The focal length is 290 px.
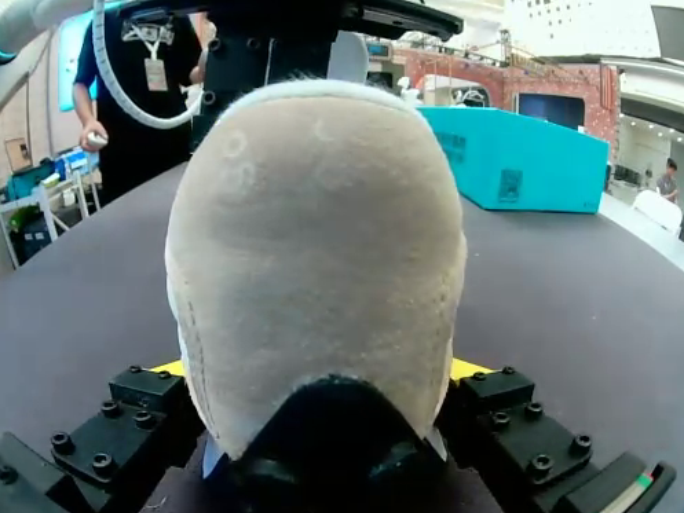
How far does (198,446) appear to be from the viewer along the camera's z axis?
0.092m

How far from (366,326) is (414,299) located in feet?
0.035

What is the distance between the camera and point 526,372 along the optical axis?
12.9 centimetres

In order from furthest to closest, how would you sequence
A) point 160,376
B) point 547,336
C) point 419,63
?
point 419,63, point 547,336, point 160,376

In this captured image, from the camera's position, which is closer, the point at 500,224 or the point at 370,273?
the point at 370,273

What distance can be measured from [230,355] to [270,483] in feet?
0.096

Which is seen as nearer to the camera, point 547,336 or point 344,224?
point 344,224

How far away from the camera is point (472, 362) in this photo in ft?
0.460

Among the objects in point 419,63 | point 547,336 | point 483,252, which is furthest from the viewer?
point 419,63

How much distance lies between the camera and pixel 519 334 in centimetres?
15.6

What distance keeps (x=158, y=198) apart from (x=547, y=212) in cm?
65.6

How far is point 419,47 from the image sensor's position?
184.21 inches

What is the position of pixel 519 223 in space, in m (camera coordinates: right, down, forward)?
(0.233, -0.041, 0.327)

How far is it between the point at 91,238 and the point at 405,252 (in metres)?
0.416

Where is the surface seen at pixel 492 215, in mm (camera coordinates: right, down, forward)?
(203, -54, 352)

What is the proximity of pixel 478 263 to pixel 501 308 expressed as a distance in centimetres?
6.5

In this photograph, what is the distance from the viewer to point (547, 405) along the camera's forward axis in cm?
10.7

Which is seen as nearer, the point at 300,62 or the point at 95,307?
the point at 300,62

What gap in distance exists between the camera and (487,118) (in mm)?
324

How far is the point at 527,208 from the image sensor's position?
0.371 metres

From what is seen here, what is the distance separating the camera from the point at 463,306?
0.607ft

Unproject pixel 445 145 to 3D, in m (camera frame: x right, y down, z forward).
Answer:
(0.185, -0.195, 0.464)

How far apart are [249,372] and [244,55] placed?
9.6 cm
